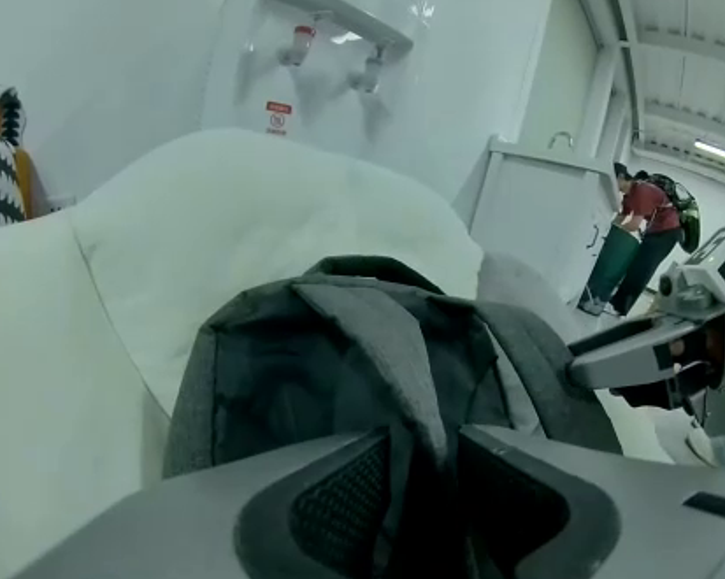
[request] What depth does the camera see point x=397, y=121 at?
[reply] roughly 72.6 cm
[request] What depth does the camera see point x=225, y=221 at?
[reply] roughly 19.4 cm
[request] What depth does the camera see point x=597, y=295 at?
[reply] roughly 151.9 cm
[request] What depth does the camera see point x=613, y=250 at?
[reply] roughly 137.2 cm
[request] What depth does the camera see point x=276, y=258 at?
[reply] roughly 21.0 cm
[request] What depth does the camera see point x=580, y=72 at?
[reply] roughly 135.4 cm
